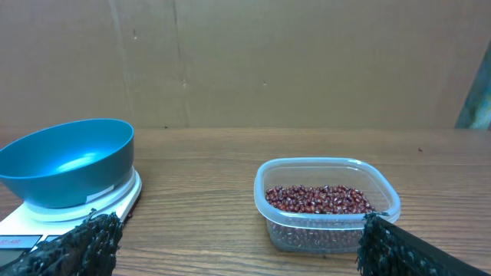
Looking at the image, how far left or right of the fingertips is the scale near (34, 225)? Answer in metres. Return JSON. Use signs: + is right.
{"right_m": -0.266}
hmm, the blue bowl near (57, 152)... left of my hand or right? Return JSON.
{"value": "left"}
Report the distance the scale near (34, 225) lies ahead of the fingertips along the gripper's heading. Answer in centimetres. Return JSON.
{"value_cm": 16.5}
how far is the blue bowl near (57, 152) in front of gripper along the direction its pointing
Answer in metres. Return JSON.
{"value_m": 0.273}
